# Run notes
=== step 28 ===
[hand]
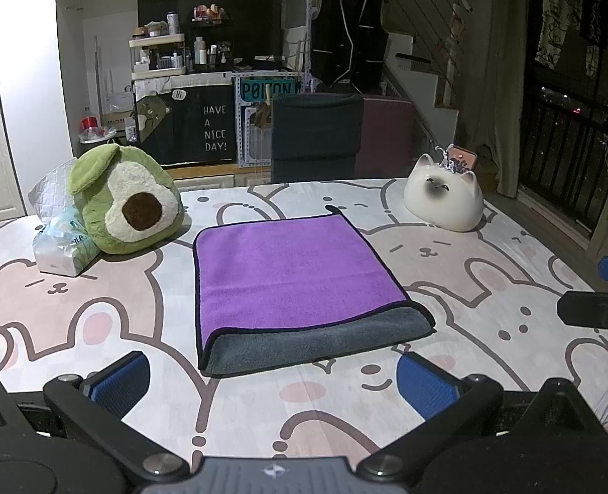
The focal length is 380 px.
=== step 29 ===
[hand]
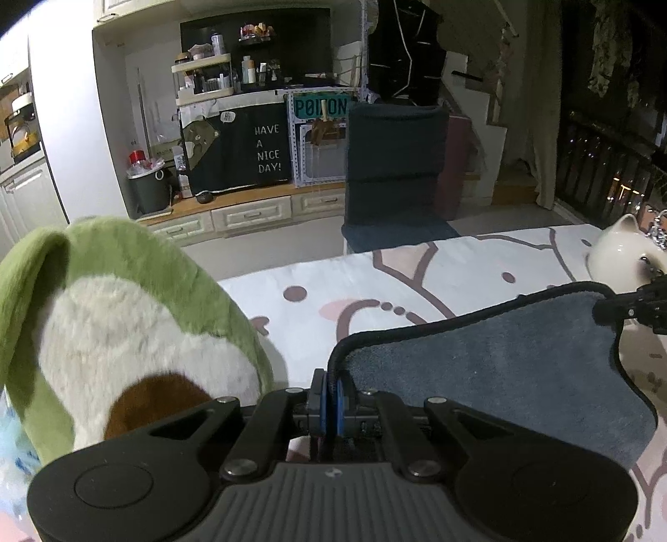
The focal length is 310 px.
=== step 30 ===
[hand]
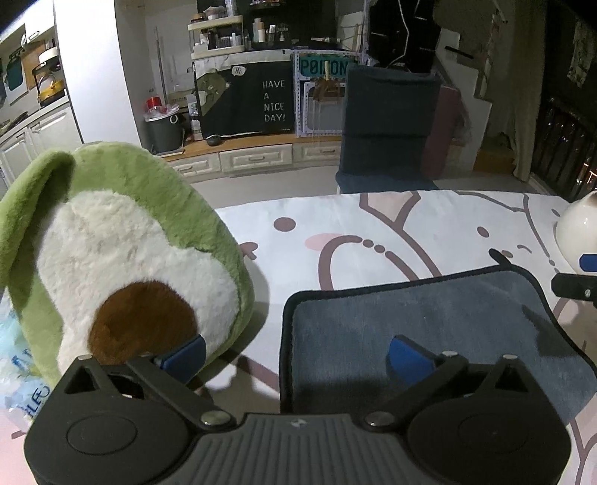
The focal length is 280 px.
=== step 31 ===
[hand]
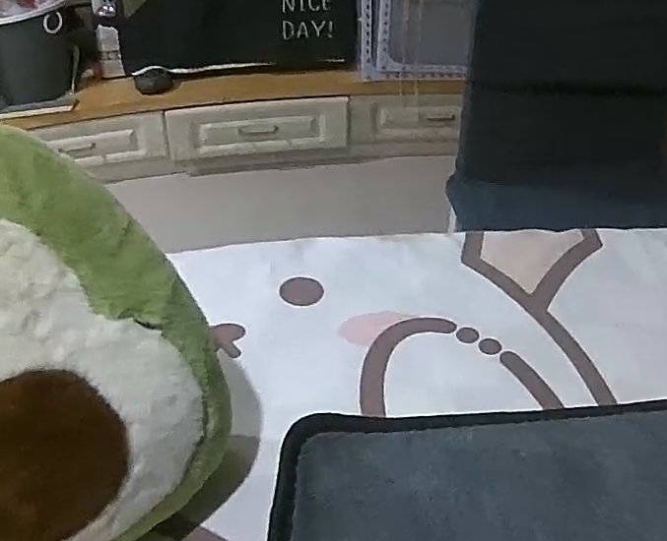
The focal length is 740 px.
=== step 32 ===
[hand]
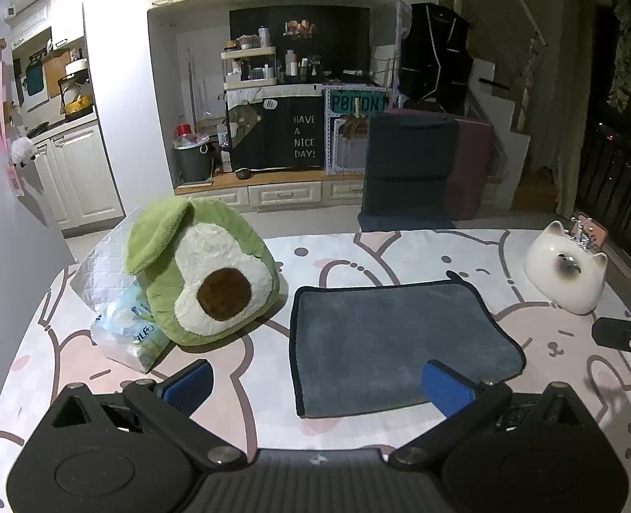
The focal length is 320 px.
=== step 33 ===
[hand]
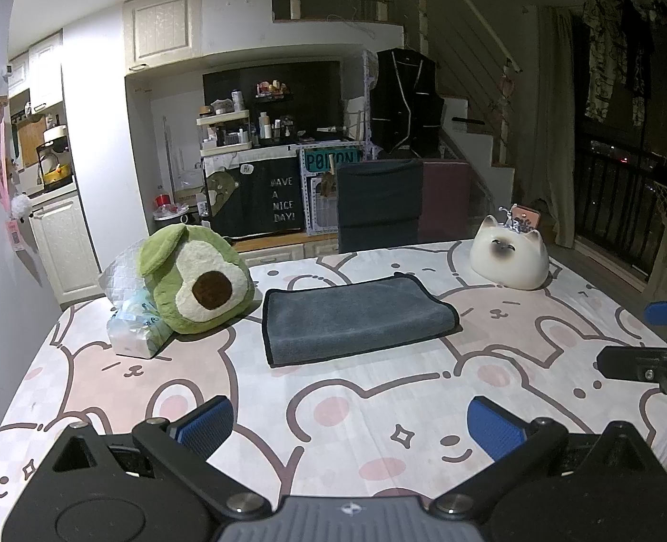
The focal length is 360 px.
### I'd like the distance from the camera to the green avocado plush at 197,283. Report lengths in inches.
around 21.9 in

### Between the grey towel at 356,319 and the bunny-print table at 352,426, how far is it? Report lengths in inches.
around 8.3 in

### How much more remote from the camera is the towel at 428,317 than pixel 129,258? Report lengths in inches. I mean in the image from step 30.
around 3.4 in

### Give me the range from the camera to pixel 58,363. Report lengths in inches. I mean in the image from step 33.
around 19.9 in

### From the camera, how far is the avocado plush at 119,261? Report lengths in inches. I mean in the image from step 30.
around 5.2 in

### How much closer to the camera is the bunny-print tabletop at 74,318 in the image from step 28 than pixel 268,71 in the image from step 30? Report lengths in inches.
37.3 in

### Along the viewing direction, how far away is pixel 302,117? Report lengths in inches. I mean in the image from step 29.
around 59.4 in

